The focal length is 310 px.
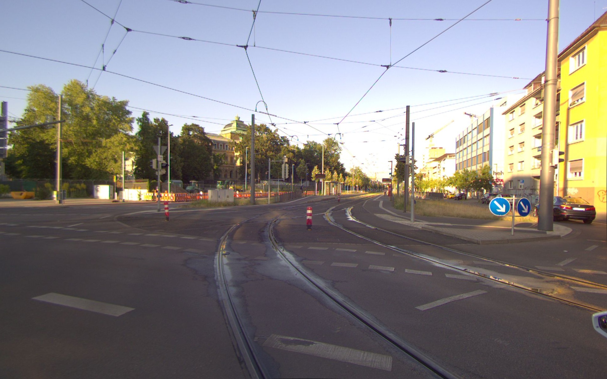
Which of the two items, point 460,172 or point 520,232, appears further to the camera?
point 460,172

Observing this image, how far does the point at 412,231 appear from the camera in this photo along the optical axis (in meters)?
10.6

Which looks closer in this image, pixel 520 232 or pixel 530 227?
pixel 520 232

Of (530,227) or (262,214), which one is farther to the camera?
(262,214)

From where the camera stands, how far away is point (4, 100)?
21.2 metres

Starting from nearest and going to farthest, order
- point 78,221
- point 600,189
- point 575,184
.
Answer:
point 78,221
point 600,189
point 575,184

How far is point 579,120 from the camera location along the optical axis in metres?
28.1

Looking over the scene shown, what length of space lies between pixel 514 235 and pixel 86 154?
72373 mm

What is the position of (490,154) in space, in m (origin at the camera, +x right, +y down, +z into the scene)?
(36.94, -7.22, 62.16)

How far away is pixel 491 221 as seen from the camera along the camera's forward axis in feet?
47.6

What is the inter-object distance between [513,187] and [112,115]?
7315 centimetres

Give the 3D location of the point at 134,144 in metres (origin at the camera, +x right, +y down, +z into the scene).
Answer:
(-32.34, -8.60, 58.85)

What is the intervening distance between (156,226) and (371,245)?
771 centimetres

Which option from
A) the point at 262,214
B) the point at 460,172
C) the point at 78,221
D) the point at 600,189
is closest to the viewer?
the point at 78,221

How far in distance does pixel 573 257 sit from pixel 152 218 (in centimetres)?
1402

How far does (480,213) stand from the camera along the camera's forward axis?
18805 millimetres

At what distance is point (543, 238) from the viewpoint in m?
9.42

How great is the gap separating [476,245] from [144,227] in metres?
10.5

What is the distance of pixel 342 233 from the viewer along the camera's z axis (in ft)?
32.8

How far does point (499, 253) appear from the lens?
718cm

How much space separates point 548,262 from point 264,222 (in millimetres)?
9107

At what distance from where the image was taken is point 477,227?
10881 millimetres

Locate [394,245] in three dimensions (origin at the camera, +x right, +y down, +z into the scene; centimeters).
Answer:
(233, 136, 822)
